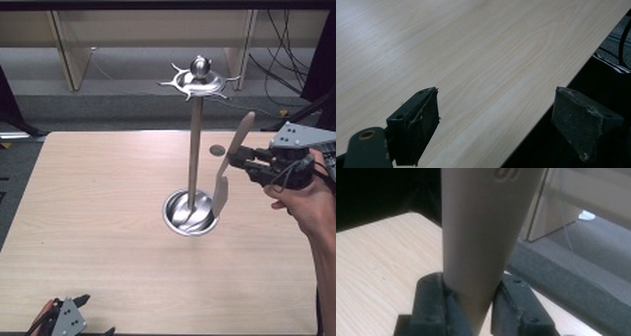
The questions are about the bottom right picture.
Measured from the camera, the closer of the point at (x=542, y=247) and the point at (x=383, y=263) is the point at (x=383, y=263).
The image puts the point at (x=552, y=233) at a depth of seven feet.
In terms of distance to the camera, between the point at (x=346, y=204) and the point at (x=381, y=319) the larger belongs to the point at (x=346, y=204).
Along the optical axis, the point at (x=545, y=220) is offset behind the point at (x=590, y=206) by one foot.
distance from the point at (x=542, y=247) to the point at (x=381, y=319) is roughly six feet
